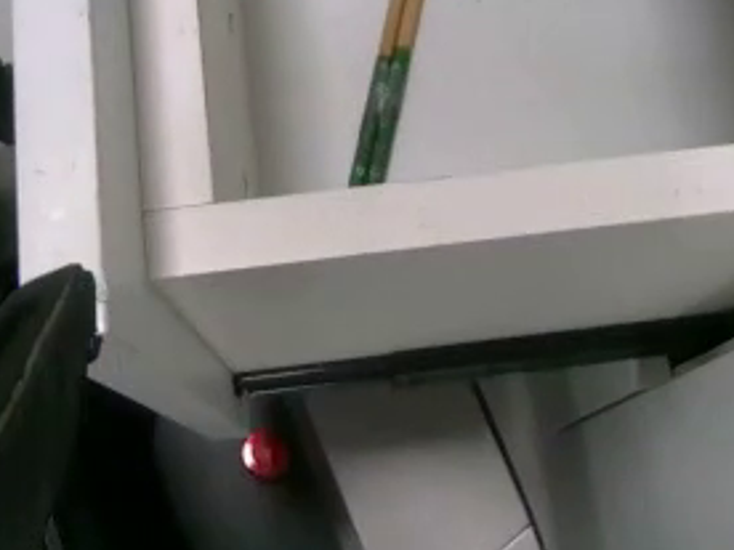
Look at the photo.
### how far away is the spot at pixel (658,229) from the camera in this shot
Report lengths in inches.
Close to 8.8 in.

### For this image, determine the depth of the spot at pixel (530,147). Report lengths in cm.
Its depth is about 36.7 cm.

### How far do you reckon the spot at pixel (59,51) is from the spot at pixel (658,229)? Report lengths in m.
approx 0.155 m

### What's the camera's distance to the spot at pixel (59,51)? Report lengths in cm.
20.9 cm from the camera.

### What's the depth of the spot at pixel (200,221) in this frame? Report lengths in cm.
Somewhere near 22.1 cm.

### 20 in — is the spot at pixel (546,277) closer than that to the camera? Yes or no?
Yes

